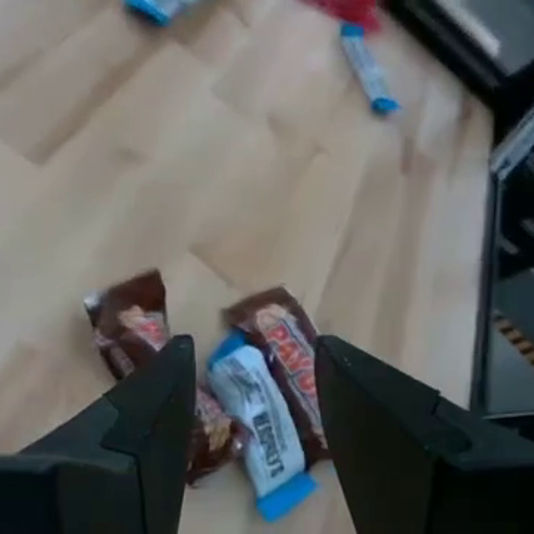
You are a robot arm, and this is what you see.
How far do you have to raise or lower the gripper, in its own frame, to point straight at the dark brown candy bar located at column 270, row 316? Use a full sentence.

For the arm to point straight at the dark brown candy bar located at column 270, row 316, its up/down shift in the gripper's own frame is 0.056m down.

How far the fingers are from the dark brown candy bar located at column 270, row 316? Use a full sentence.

Right now, the dark brown candy bar located at column 270, row 316 is 0.151m from the gripper tips.

